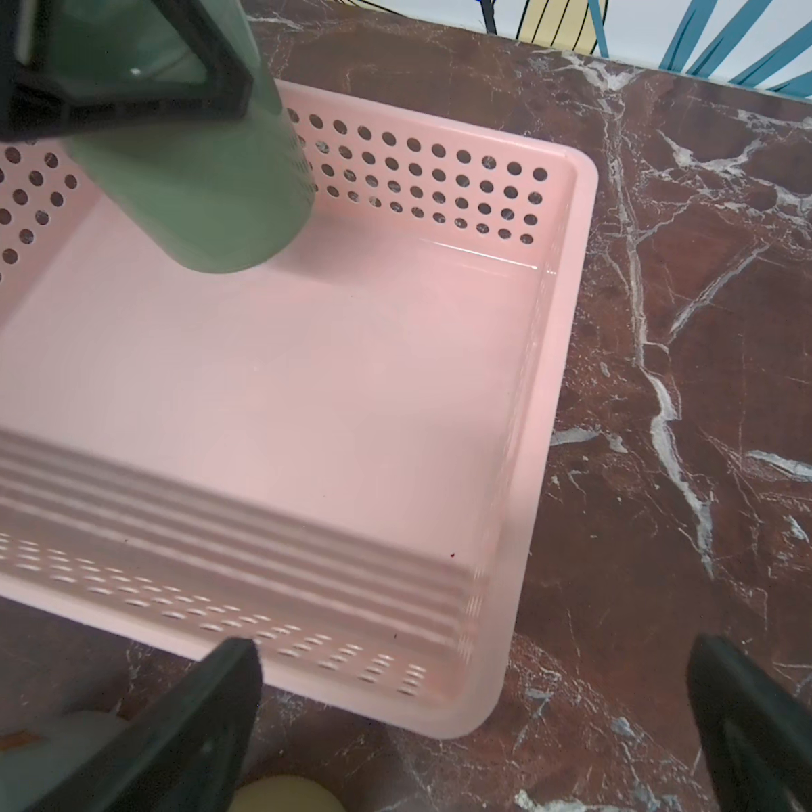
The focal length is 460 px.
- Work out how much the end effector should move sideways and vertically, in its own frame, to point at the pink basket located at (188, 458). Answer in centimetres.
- Left 16.0 centimetres and down 5.3 centimetres
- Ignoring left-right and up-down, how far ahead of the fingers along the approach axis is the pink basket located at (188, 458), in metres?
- 0.150 metres
